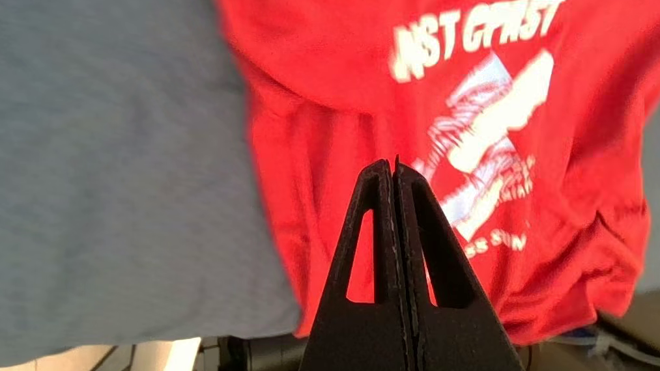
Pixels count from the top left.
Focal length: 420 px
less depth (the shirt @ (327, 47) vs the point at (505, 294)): shirt @ (327, 47)
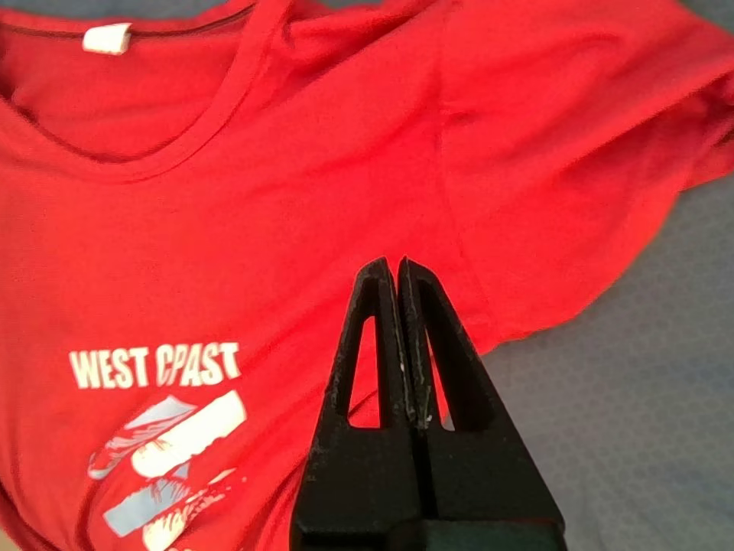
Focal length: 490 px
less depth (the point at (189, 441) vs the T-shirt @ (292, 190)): T-shirt @ (292, 190)
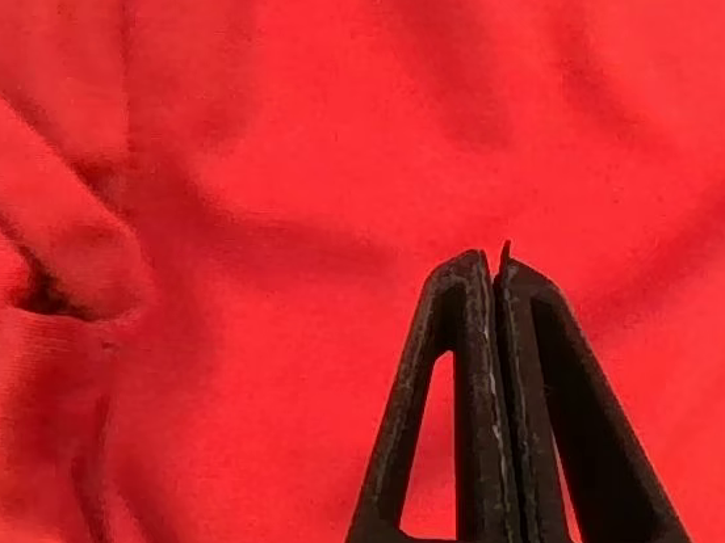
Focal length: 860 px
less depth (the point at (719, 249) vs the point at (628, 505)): point at (628, 505)
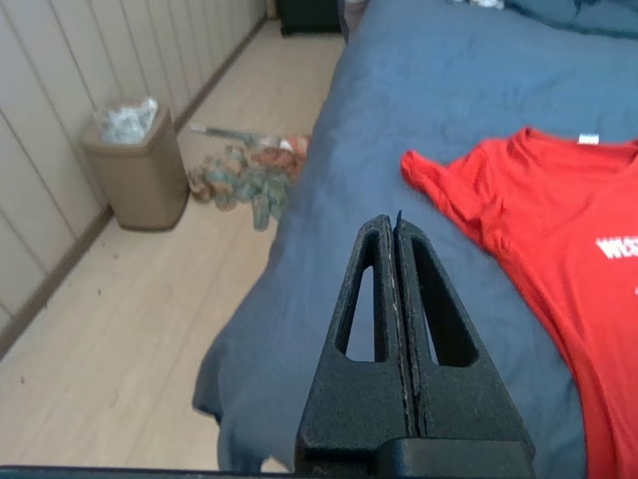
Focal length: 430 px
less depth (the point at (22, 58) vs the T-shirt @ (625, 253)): T-shirt @ (625, 253)
